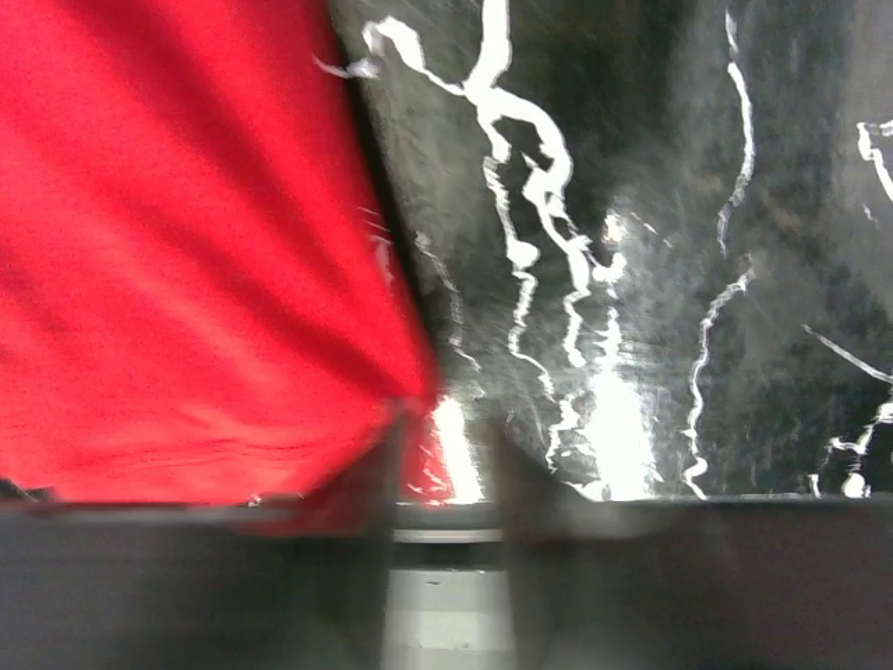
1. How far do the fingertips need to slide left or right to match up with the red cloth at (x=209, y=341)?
left 7 centimetres
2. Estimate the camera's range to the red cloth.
16 centimetres
